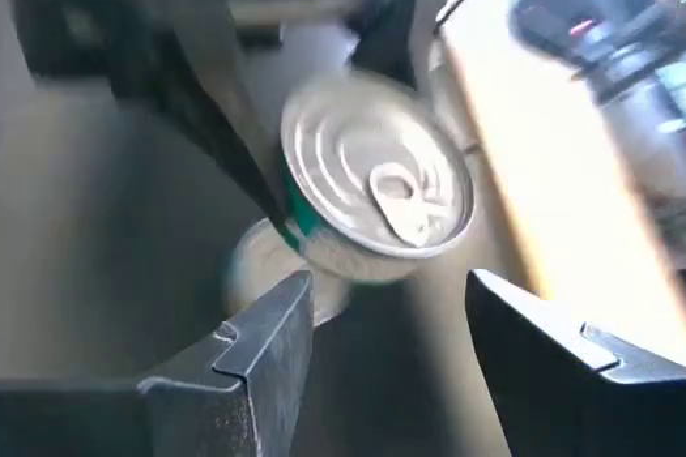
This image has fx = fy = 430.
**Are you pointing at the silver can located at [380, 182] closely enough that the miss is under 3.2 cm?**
Yep

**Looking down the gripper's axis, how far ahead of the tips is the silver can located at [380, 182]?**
Approx. 0.057 m

